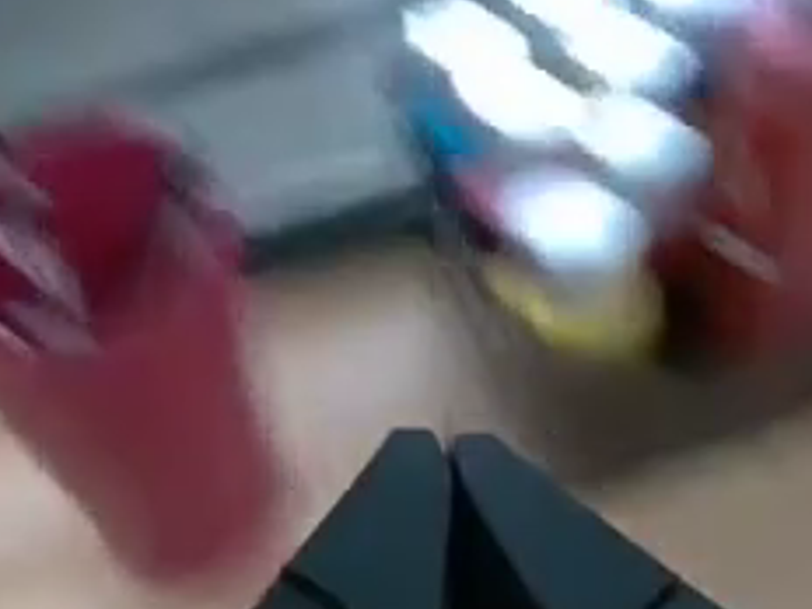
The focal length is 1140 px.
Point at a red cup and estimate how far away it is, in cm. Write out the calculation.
Pixel: (131, 407)
Opposite edges: (24, 438), (239, 253)
Apparent size = √((239 - 24)² + (438 - 253)²) = 284 px
True size ≈ 6.8 cm
Distance = focal length × true size / apparent size = 1140 × 6.8 / 284 = 27.3 cm
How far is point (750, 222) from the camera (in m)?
0.29
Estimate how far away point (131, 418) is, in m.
0.27
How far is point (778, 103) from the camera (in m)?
0.26
